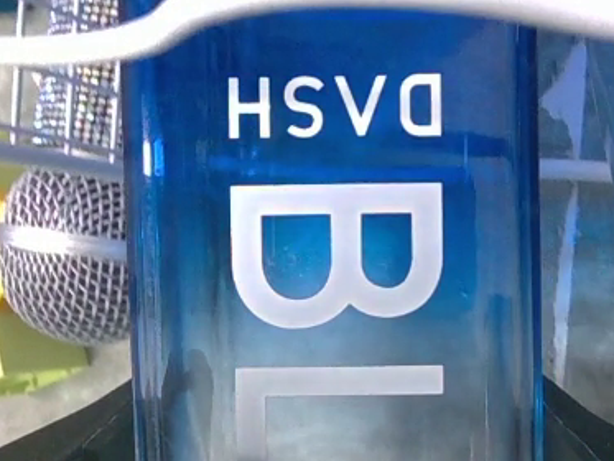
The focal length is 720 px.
<question>Tell me if pixel x=267, y=116 is farther away than pixel x=609, y=311.</question>
<answer>no</answer>
<question>Tell me if pixel x=122, y=290 is farther away than pixel x=180, y=455.</question>
<answer>yes</answer>
<question>Tell me if pixel x=604, y=96 is farther away than pixel x=295, y=251.</question>
<answer>yes</answer>
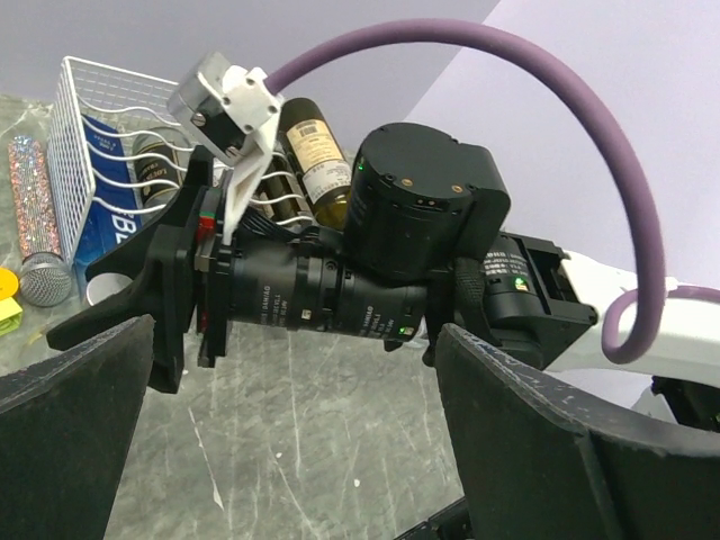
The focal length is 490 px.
<question>Tell me if pixel x=387, y=487 is farther away than pixel x=572, y=397.</question>
<answer>yes</answer>
<question>Tell me if pixel x=176, y=96 is farther away than pixel x=678, y=250.</question>
<answer>no</answer>
<question>Tell me if pixel x=388, y=206 is farther away than pixel x=685, y=248.</question>
<answer>no</answer>
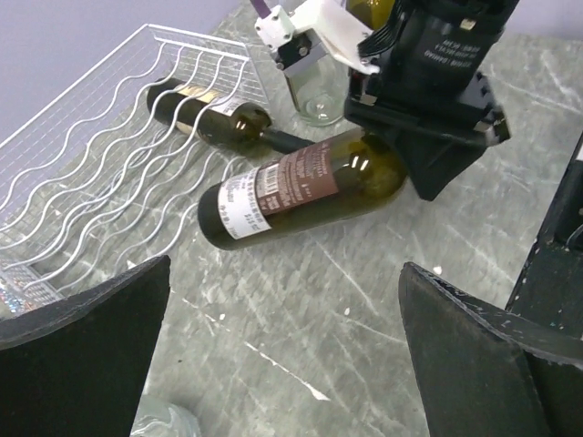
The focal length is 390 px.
<question>Tell me if pixel x=108, y=304 is farther away than pixel x=315, y=253.</question>
<answer>no</answer>
<question>Tell me if pixel x=246, y=348 is farther away than pixel x=384, y=94.</question>
<answer>yes</answer>
<question>Tell me if pixel x=545, y=144 is farther away than pixel x=255, y=95.</question>
<answer>no</answer>
